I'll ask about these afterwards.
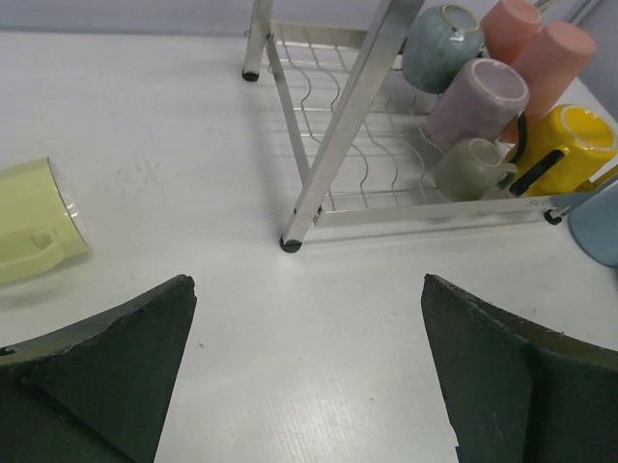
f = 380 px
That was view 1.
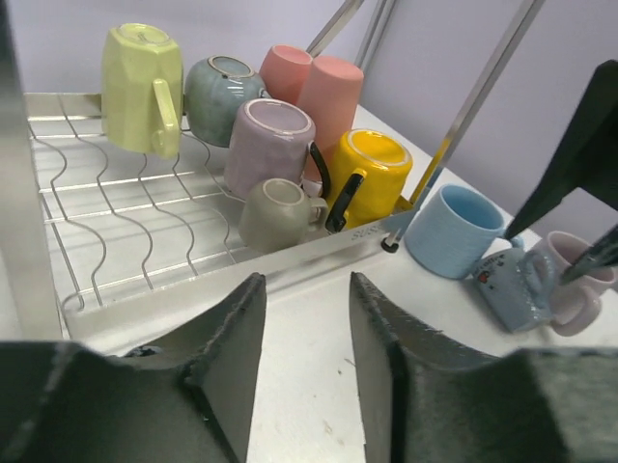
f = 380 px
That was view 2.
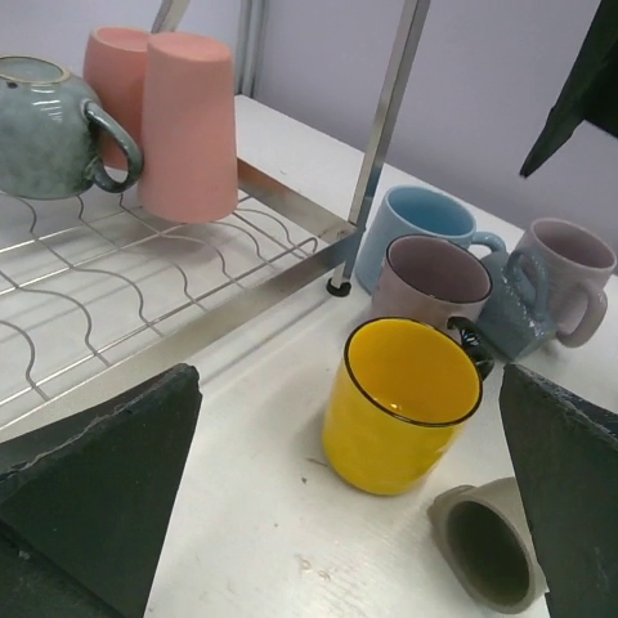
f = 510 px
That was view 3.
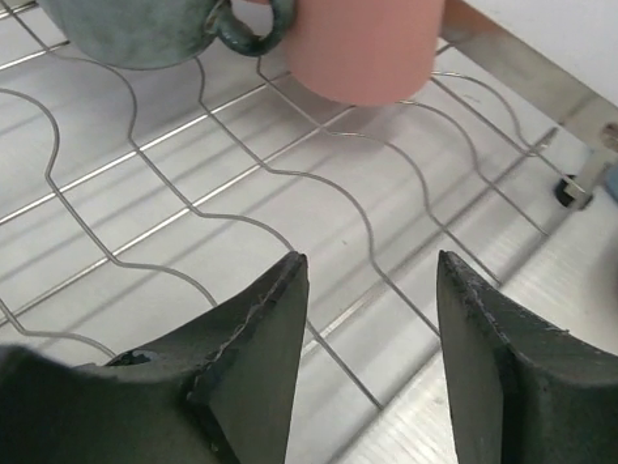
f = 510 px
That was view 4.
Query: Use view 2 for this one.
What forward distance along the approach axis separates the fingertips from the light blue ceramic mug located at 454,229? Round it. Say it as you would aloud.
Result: Twenty-one centimetres
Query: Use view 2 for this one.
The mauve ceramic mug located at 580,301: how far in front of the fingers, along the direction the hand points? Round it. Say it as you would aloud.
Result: Fourteen centimetres
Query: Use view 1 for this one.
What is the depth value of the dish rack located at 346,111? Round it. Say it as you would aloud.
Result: Twenty-five centimetres
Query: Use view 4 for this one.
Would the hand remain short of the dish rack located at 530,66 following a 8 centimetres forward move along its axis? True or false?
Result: True
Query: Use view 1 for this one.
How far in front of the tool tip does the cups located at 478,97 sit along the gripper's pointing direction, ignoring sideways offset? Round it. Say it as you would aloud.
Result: Thirty centimetres
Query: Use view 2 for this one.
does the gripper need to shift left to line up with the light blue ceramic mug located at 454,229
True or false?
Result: False
